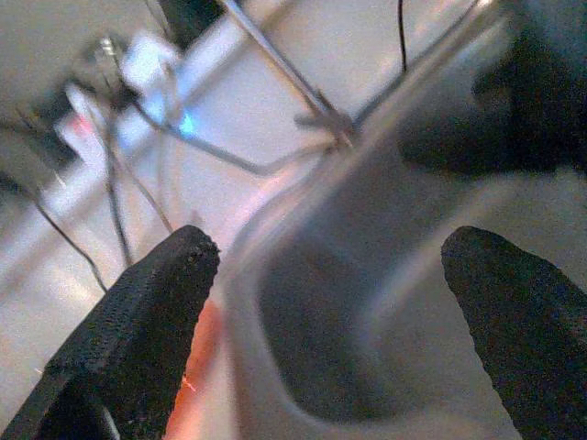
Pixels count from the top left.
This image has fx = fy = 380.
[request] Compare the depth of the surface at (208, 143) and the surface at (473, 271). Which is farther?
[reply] The surface at (208, 143)
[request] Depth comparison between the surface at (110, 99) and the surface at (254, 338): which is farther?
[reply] The surface at (110, 99)
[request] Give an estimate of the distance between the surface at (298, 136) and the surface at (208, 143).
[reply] 13.3 cm
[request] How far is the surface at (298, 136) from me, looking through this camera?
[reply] 55.3 cm
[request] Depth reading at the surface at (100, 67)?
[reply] 48.0 cm
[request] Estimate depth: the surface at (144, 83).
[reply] 44.6 cm
